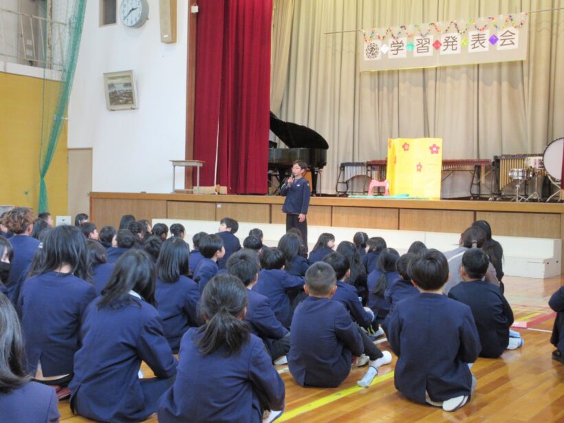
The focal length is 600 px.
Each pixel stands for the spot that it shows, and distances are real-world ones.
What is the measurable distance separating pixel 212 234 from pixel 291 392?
1.44 metres

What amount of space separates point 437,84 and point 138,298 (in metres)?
10.3

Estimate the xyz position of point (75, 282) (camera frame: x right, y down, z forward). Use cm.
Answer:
(-94, 32, 274)

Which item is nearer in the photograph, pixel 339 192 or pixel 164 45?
pixel 164 45

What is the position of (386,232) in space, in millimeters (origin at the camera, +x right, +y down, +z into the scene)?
(1397, 277, 8109)

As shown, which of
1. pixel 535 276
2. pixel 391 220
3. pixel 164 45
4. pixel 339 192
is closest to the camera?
pixel 535 276

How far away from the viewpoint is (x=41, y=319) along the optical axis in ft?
8.89

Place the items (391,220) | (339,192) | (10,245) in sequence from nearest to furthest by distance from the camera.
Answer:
(10,245), (391,220), (339,192)

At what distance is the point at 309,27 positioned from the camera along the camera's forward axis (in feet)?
42.9

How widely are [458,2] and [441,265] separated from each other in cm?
997

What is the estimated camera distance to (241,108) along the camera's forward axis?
10.8 metres

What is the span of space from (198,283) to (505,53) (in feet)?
27.8

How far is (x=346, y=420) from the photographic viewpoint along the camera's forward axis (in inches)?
107

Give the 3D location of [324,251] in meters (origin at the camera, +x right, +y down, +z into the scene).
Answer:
(0.33, 0.31, 4.70)

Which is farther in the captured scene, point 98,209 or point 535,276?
point 98,209

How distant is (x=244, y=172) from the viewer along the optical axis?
35.2ft

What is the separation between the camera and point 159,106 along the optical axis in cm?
1073

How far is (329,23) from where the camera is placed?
1288cm

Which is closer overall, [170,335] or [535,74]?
[170,335]

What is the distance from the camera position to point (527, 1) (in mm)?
10758

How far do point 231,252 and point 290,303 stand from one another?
5.00 feet

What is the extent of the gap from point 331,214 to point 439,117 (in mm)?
4154

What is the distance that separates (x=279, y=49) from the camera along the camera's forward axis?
1323 centimetres
